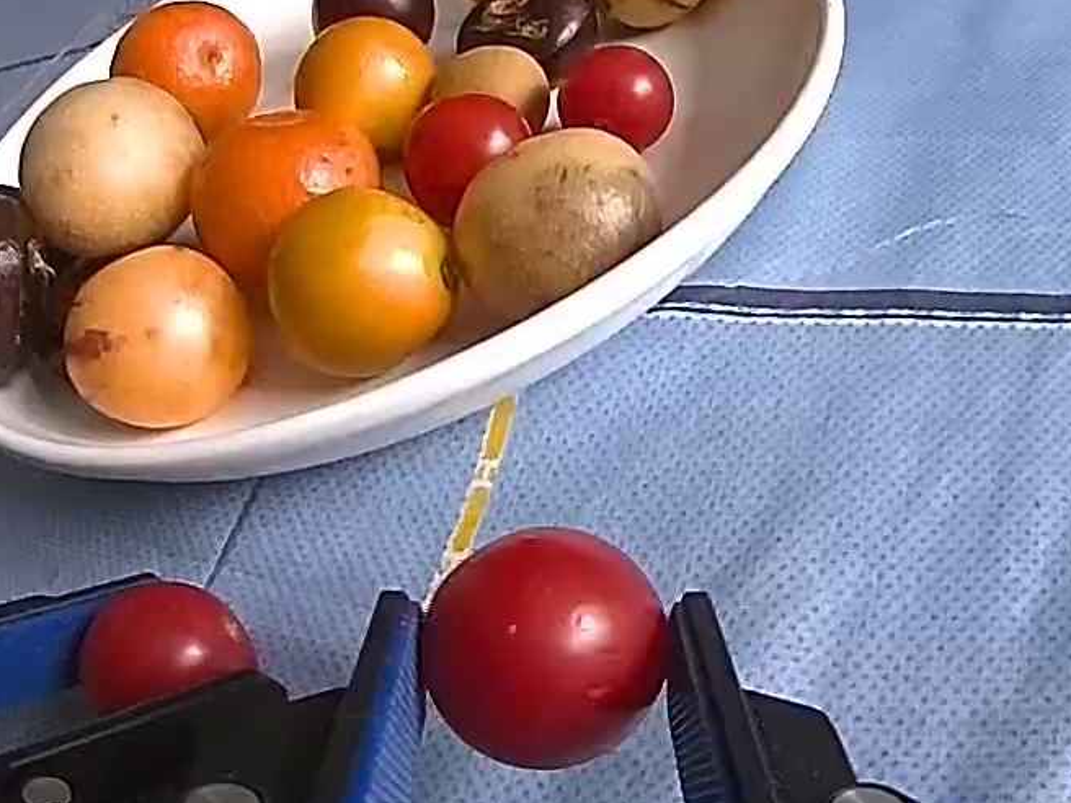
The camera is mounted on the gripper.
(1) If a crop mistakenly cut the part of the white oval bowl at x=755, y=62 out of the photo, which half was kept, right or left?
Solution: left
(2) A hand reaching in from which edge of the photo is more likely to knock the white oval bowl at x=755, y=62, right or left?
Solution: right
